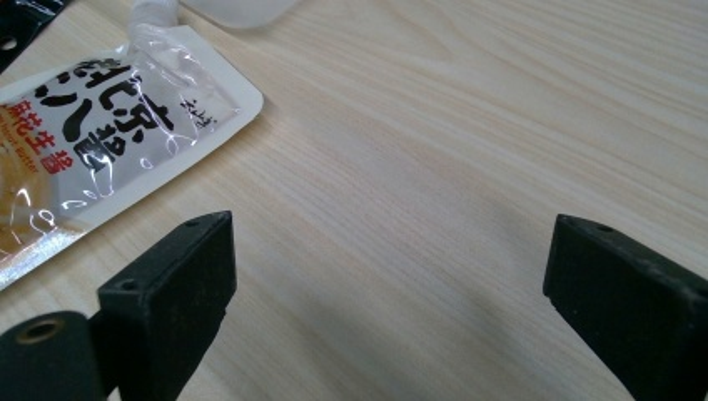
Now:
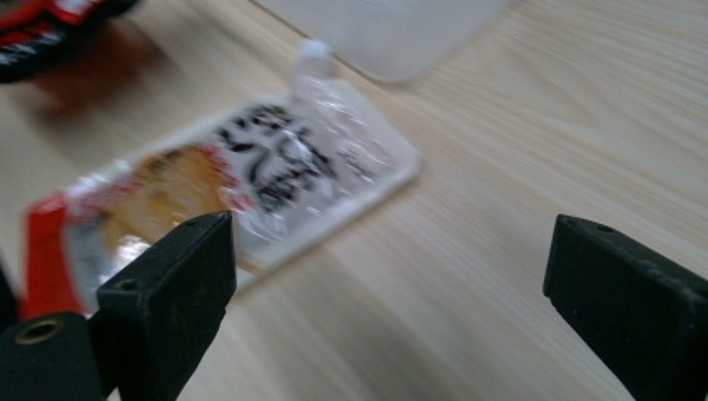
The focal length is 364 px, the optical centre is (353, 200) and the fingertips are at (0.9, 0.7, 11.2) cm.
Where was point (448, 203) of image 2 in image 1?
[297, 144]
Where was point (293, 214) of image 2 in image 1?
[120, 169]
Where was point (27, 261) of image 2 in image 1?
out of view
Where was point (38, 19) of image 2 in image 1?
out of view
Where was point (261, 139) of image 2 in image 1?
[83, 91]
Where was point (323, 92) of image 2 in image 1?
[162, 40]
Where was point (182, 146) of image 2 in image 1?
out of view
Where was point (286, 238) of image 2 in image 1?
[113, 194]
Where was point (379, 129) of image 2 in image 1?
[225, 75]
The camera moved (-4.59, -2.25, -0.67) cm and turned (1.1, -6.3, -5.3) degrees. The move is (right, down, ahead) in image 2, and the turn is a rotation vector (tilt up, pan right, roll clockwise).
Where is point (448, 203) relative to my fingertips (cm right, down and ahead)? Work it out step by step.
Match in image 1: (297, 144)
Lens distortion: small
Without the rotation = (297, 144) rotated by (-1.1, 6.3, 5.3) degrees = (342, 149)
Disparity in x = 342 - 448 = -106 px
Pixels from centre = 342 - 353 = -11 px
Depth = (focal length × move right - pixels from centre × move ahead) / disparity = (364 × (-4.59) - (-11) × (-0.67)) / (-106) = (-1670.76 - 7.37) / (-106) = -1678.13 / (-106) = 15.8 cm
Right of the camera = (x - centre x) × depth / focal length = (448 - 353) × 15.8 / 364 = 4.1 cm
Down from the camera = (y - centre y) × depth / focal length = (203 - 200) × 15.8 / 364 = 0.1 cm
Offset = (right, down, depth) - fingertips = (4.1, 0.1, 15.8) - (0.9, 0.7, 11.2) = (3.2, -0.6, 4.6) cm
Between the fingers? no
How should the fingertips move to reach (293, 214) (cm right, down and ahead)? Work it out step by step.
Match in image 1: (120, 169)
Lens distortion: small
Without the rotation = (120, 169) rotated by (-1.1, 6.3, 5.3) degrees = (176, 159)
Disparity in x = 176 - 293 = -117 px
Pixels from centre = 176 - 353 = -177 px
Depth = (focal length × move right - pixels from centre × move ahead) / disparity = (364 × (-4.59) - (-177) × (-0.67)) / (-117) = (-1670.76 - 118.59) / (-117) = -1789.35 / (-117) = 15.3 cm
Right of the camera = (x - centre x) × depth / focal length = (293 - 353) × 15.3 / 364 = -2.5 cm
Down from the camera = (y - centre y) × depth / focal length = (214 - 200) × 15.3 / 364 = 0.6 cm
Offset = (right, down, depth) - fingertips = (-2.5, 0.6, 15.3) - (0.9, 0.7, 11.2) = (-3.4, -0.1, 4.1) cm
Between the fingers? no
